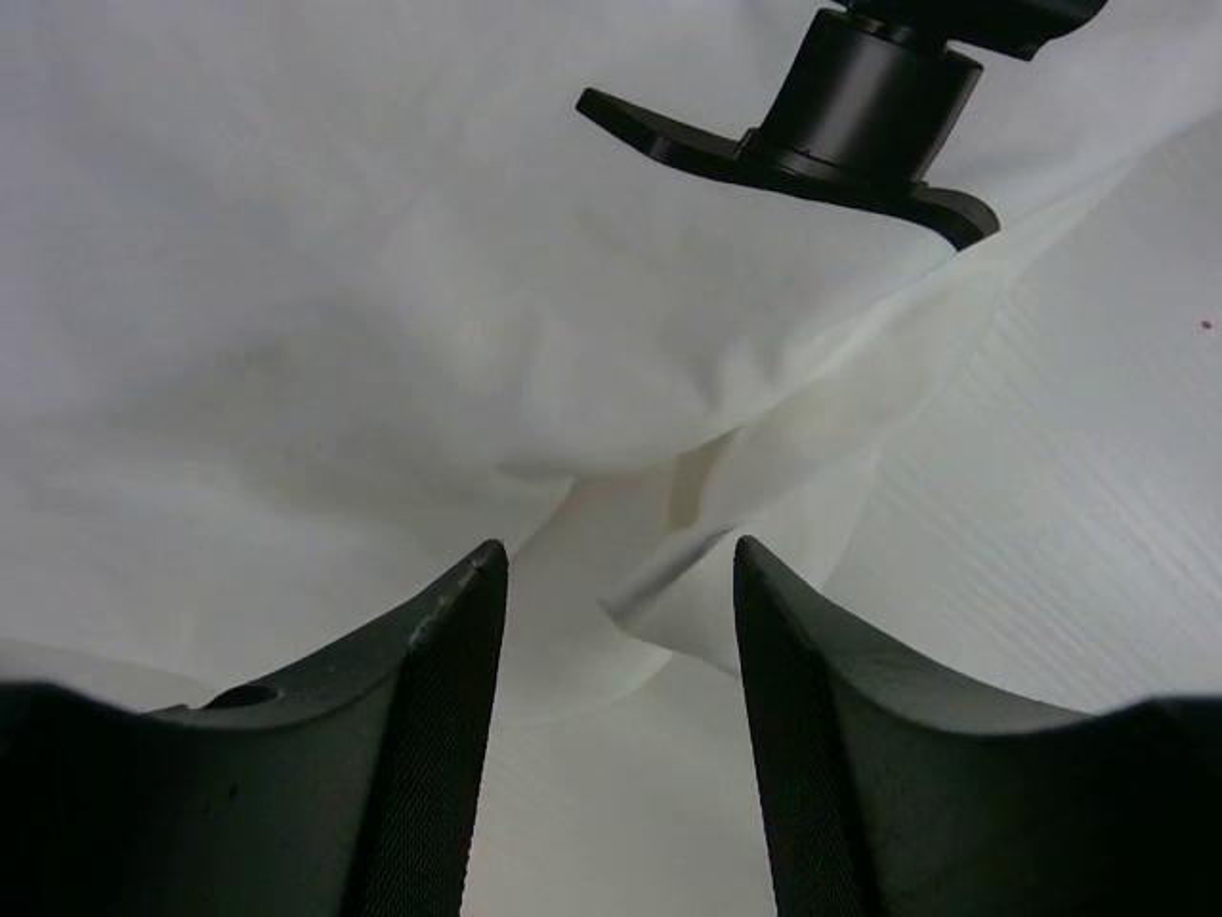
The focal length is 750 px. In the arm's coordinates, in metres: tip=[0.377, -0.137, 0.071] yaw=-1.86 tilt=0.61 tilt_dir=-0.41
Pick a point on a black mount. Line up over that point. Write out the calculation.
Black mount: pixel (875, 90)
Spot straight below the gripper: (599, 482)
Offset right in the picture ≈ 0.061 m
Offset up in the picture ≈ 0.092 m
Picture right, in the arm's axes = (cos(yaw), sin(yaw)) = (cos(-1.86), sin(-1.86)) = (-0.285, -0.958)
Picture up, in the arm's axes = (-sin(yaw), cos(yaw)) = (0.958, -0.285)
Move = offset right × picture right + offset up × picture up = 0.061 × (-0.285, -0.958) + 0.092 × (0.958, -0.285) = (0.071, -0.085) m
Goal = tip + move = (0.377, -0.137) + (0.071, -0.085) = (0.448, -0.222) m
Distance to move = √(0.071² + (-0.085)²) = 0.111 m
Lined up already (within 0.02 m)? 0.111 ≥ 0.02, so no
